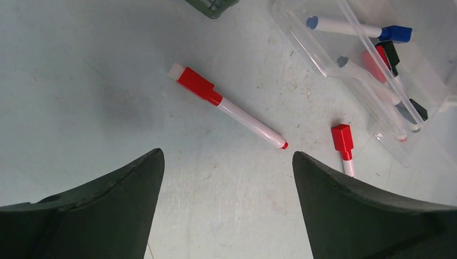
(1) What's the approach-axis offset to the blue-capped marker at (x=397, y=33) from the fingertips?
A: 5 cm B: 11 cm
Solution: B
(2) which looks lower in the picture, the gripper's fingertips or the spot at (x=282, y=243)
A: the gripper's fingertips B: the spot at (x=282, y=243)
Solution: B
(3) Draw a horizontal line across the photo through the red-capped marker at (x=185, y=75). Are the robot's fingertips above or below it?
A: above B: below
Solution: B
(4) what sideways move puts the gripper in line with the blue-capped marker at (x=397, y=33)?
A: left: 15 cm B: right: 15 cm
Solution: B
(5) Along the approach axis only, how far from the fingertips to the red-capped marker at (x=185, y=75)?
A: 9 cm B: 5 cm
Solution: B
